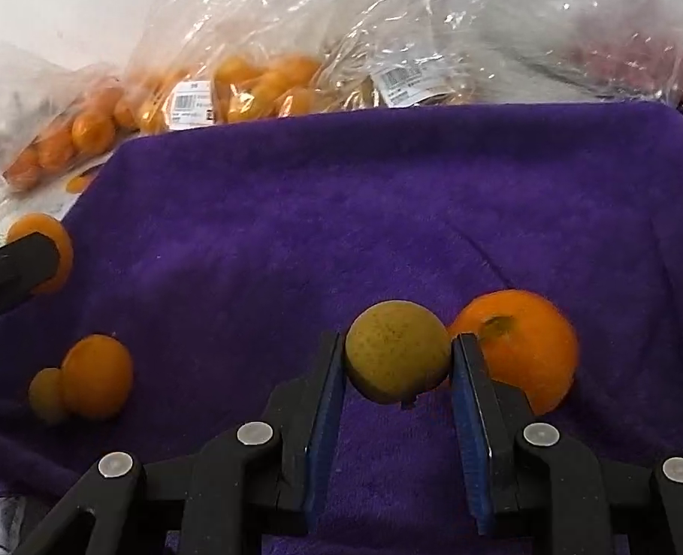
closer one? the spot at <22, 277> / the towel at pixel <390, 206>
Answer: Should be the spot at <22, 277>.
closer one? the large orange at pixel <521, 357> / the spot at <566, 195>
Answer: Should be the large orange at pixel <521, 357>.
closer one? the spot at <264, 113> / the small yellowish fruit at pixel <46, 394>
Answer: Should be the small yellowish fruit at pixel <46, 394>.
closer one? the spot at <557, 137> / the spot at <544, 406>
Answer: Should be the spot at <544, 406>.
